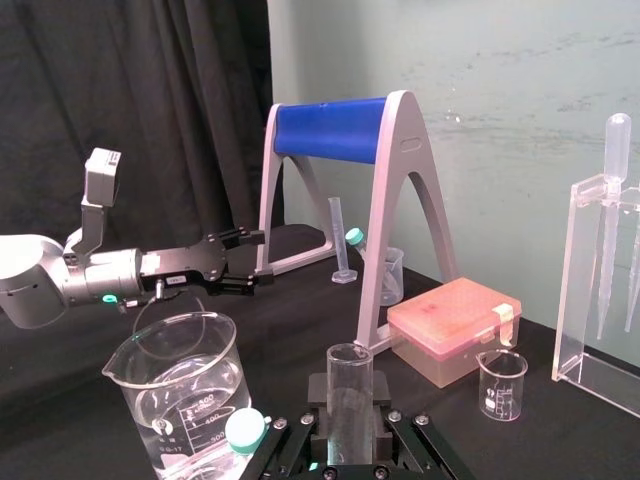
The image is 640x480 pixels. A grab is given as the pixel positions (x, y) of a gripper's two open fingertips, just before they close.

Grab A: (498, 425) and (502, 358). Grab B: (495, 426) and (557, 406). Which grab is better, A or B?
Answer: A

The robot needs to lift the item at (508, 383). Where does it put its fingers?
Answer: [[464, 383], [539, 396]]

